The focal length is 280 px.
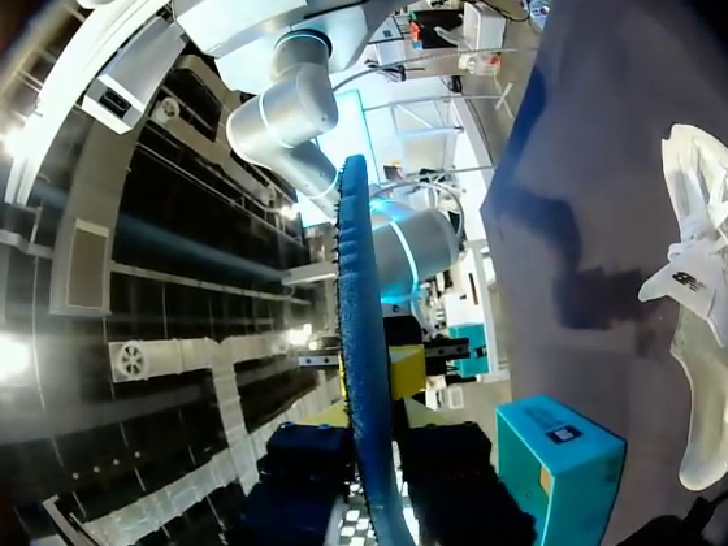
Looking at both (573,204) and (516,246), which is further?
(516,246)

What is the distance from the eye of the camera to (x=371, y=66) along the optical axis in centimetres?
244.9

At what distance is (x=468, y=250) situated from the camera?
151.4 centimetres

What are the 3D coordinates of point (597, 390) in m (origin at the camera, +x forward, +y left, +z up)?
(0.311, -0.398, -0.195)

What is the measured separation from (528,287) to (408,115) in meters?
3.186

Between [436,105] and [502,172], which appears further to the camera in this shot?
[436,105]

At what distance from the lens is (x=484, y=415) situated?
4.484m

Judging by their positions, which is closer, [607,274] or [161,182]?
[607,274]

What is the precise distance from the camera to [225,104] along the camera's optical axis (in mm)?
4819

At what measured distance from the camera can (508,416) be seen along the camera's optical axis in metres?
0.486

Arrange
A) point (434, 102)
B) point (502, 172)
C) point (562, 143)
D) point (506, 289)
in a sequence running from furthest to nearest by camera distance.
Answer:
1. point (434, 102)
2. point (506, 289)
3. point (502, 172)
4. point (562, 143)

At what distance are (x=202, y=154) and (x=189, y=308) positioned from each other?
3030 mm

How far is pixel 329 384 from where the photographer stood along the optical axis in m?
8.870

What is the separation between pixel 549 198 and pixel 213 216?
580.8cm

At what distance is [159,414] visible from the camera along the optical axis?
3199mm

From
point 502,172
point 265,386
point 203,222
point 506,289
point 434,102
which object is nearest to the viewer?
point 502,172

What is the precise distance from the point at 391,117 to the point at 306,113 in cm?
326.8

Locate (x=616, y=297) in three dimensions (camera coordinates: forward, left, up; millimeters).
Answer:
(269, -362, -26)

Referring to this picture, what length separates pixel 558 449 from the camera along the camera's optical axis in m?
0.283

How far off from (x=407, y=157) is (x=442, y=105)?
0.995 m

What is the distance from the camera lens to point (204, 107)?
431.7 cm

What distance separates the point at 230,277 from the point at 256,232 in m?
1.435

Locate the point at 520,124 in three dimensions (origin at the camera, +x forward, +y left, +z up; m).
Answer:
(0.465, -0.332, 0.334)
